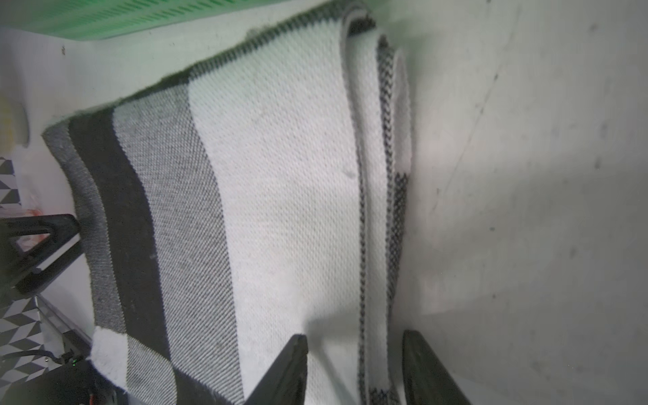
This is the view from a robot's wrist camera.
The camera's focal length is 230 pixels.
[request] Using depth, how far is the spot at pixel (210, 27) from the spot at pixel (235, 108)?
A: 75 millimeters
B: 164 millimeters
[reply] A
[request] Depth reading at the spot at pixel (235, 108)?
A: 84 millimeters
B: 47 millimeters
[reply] A
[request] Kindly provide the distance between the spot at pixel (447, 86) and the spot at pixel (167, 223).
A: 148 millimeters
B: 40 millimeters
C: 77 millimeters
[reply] A
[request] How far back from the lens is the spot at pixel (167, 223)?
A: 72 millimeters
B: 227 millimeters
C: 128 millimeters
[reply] C
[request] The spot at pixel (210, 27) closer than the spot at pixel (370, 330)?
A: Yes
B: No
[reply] B
